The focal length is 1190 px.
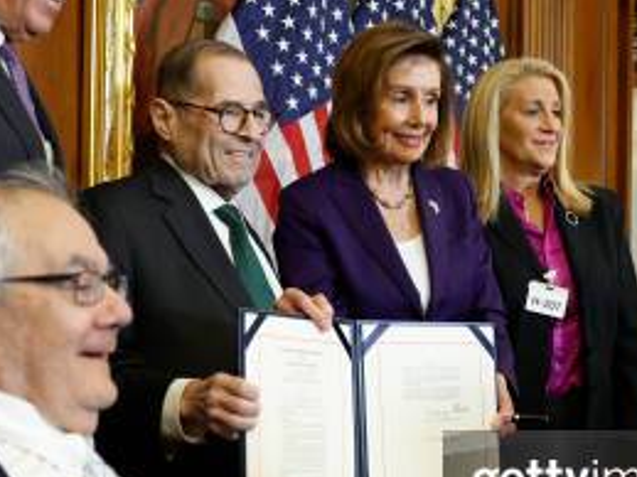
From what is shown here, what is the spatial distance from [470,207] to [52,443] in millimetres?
1395

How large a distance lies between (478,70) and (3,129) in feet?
9.97

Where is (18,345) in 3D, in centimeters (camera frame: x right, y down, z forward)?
(-33, 12, 132)

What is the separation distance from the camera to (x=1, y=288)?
4.31 ft

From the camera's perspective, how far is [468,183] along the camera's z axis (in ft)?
8.43

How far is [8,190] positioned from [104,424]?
0.88 m

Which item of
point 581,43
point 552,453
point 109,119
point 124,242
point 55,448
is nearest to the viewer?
point 55,448

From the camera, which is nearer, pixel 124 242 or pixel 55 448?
pixel 55 448

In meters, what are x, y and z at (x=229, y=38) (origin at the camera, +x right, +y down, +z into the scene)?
(-0.27, -0.60, 3.64)

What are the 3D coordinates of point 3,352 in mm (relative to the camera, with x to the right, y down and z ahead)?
(-350, 127, 1316)

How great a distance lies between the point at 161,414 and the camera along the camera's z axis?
2.02 m

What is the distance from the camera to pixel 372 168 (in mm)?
2437

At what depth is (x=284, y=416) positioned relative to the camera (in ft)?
6.10

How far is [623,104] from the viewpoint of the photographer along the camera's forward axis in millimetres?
5924

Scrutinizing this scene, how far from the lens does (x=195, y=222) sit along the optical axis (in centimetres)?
225

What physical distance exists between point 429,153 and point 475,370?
1.84ft

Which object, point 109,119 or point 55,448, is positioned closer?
point 55,448

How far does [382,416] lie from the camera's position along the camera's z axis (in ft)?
6.65

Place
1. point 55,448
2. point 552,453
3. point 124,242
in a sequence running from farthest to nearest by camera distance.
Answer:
point 552,453, point 124,242, point 55,448

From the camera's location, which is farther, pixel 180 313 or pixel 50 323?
pixel 180 313

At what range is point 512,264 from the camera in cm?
275

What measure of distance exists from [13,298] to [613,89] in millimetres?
4953

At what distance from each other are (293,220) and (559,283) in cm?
78
